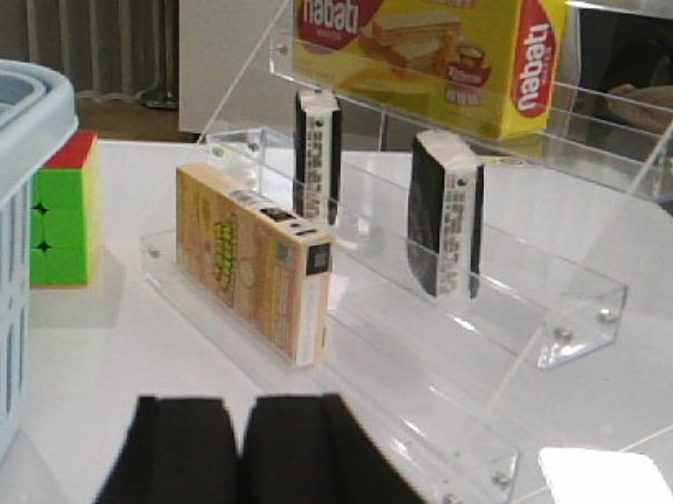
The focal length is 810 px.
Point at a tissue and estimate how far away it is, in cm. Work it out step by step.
Location: (448, 214)
Endpoints: (440, 297), (450, 134)
Apparent size = sqrt((450 - 440)**2 + (297 - 134)**2) = 163 px
Physical size ~ 8.3 cm
Depth = focal length * physical size / apparent size = 810 * 8.3 / 163 = 41.2 cm
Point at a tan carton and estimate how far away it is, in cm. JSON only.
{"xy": [254, 257], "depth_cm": 49.4}
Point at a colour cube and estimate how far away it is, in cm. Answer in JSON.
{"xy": [68, 208], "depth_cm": 55.4}
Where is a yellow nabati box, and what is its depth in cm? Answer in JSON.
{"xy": [427, 18], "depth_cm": 45.9}
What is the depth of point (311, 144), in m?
0.483
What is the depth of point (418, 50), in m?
0.469
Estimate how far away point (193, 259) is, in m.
0.570
